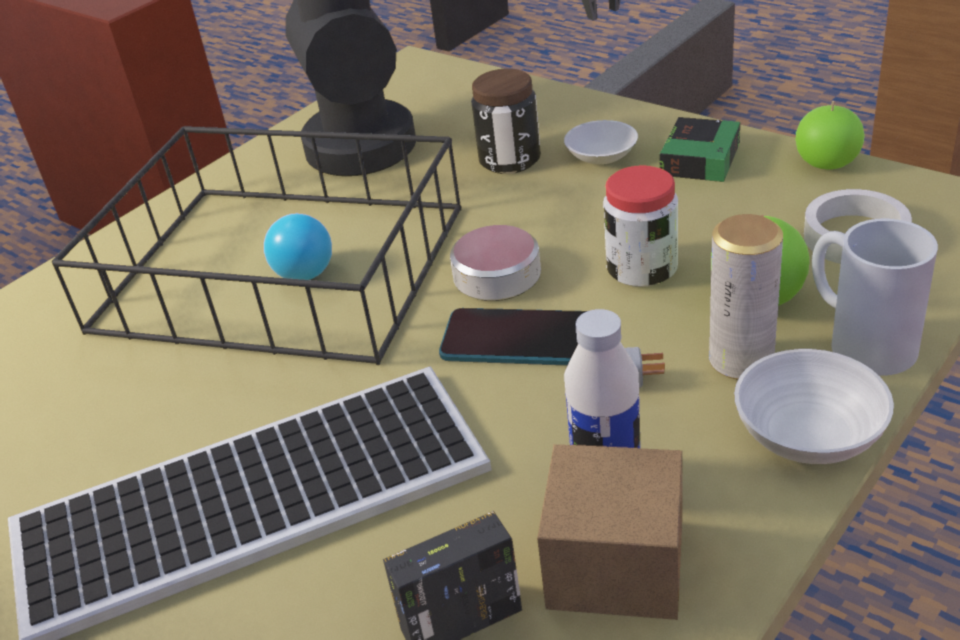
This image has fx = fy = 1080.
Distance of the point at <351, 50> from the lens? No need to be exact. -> approx. 1154 mm
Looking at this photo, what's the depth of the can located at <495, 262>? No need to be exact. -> approx. 1009 mm
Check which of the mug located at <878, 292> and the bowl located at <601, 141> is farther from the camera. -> the bowl
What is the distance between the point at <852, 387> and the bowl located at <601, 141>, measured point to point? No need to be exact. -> approx. 481 mm
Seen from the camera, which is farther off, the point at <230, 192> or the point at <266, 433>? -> the point at <230, 192>
